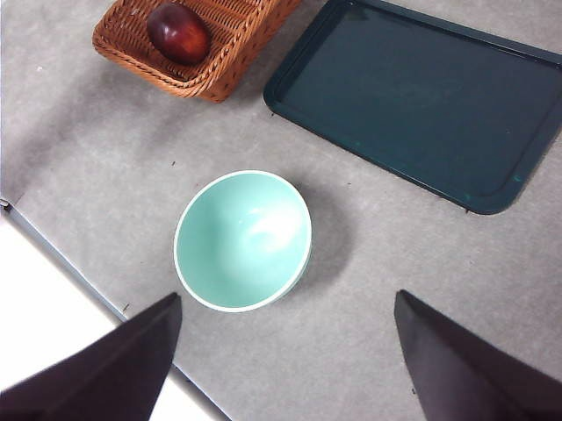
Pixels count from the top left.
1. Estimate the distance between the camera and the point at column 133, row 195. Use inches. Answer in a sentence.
From the lens, the point at column 133, row 195 is about 17.3 in away.
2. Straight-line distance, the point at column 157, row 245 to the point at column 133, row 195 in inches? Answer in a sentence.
The vector from the point at column 157, row 245 to the point at column 133, row 195 has a length of 2.8 in.
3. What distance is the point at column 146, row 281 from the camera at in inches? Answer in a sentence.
The point at column 146, row 281 is at a depth of 15.6 in.
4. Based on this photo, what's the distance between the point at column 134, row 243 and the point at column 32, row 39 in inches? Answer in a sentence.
Measured point to point, the point at column 134, row 243 and the point at column 32, row 39 are 16.0 in apart.
